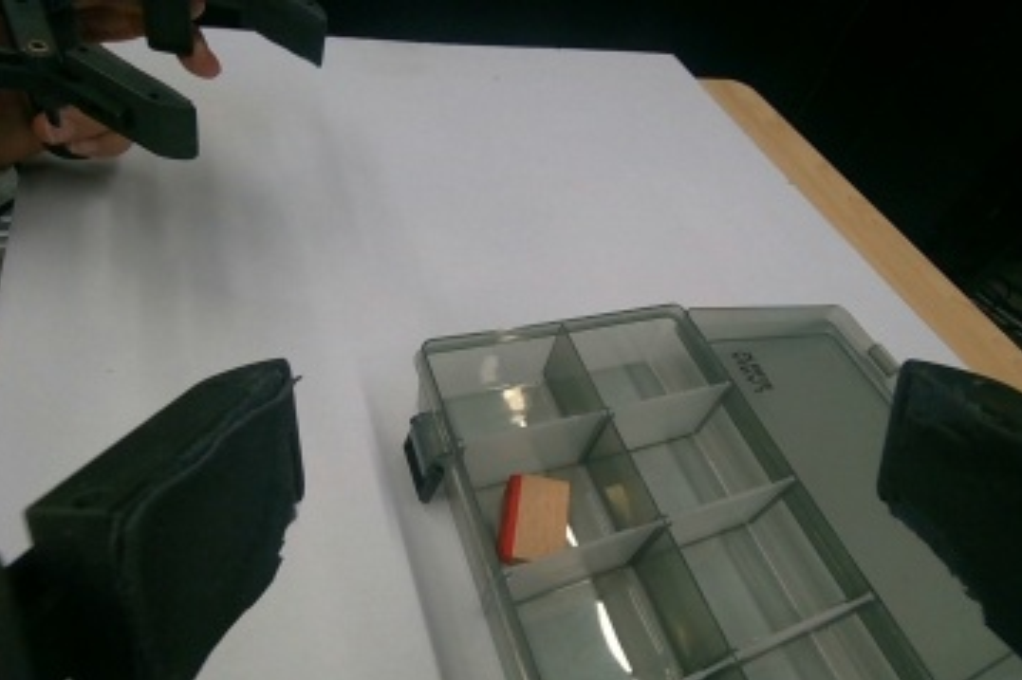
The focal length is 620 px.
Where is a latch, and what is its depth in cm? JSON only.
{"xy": [425, 456], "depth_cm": 23.3}
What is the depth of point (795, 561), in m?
0.27
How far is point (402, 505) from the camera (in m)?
0.25
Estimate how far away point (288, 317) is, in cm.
29.3
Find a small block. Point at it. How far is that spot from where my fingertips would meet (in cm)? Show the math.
Where the fingertips would meet: at (586, 377), depth ≈ 11.2 cm
Small block: at (533, 516), depth ≈ 23.9 cm
Forward = object depth - fingertip depth = 23.9 - 11.2 = 12.7 cm
Right of the fingertips ≈ -1.0 cm
Down from the fingertips ≈ 6.1 cm
Distance = √(forward² + right² + down²) = √(12.7² + (-1.0)² + 6.1²) = 14.1 cm
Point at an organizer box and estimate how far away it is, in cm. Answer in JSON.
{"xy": [676, 470], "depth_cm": 28.7}
